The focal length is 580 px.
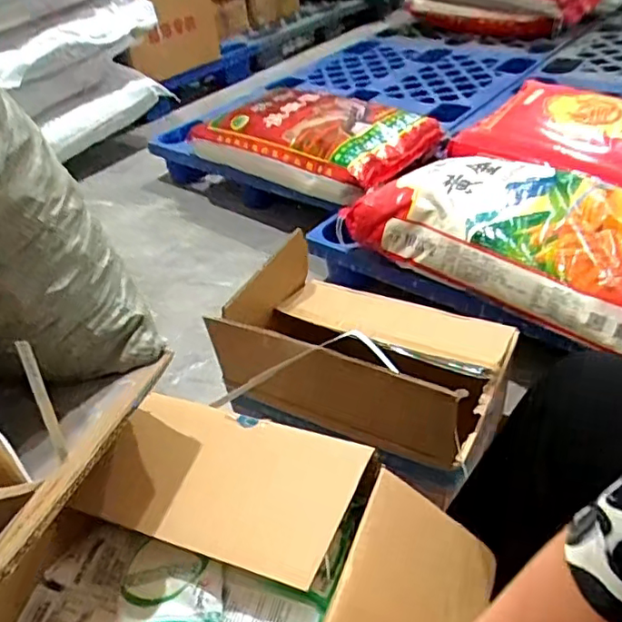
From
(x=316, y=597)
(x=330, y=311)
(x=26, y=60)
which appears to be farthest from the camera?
(x=26, y=60)

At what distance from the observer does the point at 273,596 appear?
1.794 feet

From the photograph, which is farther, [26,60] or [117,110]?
[117,110]

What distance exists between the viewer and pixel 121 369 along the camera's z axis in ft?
3.934

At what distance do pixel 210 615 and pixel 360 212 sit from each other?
2.593ft

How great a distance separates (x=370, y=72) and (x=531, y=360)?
4.983 feet

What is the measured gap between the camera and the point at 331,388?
29.83 inches

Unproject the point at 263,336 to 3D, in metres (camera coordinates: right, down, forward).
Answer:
(-0.064, 0.034, 0.777)

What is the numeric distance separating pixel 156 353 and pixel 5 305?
0.312 metres

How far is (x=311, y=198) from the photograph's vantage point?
1456 mm

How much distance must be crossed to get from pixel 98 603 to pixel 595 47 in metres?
1.978

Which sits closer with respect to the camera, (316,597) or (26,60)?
(316,597)

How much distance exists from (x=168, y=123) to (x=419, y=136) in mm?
1299

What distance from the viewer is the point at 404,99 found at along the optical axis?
1.940m

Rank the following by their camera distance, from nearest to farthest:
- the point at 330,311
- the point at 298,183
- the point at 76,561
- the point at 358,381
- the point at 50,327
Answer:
1. the point at 76,561
2. the point at 358,381
3. the point at 330,311
4. the point at 50,327
5. the point at 298,183

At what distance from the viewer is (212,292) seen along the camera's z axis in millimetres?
1410

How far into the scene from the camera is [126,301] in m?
1.202

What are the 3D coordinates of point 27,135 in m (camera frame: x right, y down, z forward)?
(-0.461, -0.285, 0.944)

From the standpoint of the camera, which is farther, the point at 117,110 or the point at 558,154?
the point at 117,110

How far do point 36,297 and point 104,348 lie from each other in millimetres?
181

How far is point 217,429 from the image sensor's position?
632mm

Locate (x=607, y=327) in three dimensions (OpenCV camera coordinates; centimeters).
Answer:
(44.2, 2.4, 85.9)

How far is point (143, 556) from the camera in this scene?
0.590 metres
